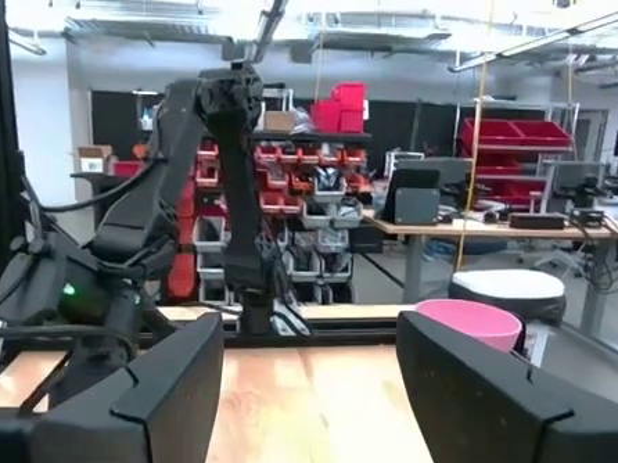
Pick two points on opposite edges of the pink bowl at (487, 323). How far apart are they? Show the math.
Physical size ≈ 13.6 cm
Edge pixels: (435, 299), (516, 337)
Apparent size = √((516 − 435)² + (337 − 299)²) = 89 px
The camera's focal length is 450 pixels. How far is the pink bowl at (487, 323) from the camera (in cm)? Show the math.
Distance = focal length × physical size ÷ apparent size = 450 × 13.6 ÷ 89 = 68.8 cm
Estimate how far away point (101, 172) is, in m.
3.931
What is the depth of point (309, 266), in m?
2.388
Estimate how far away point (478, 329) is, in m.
0.690
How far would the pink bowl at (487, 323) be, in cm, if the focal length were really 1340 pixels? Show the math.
Distance = focal length × physical size ÷ apparent size = 1340 × 13.6 ÷ 89 = 204.8 cm
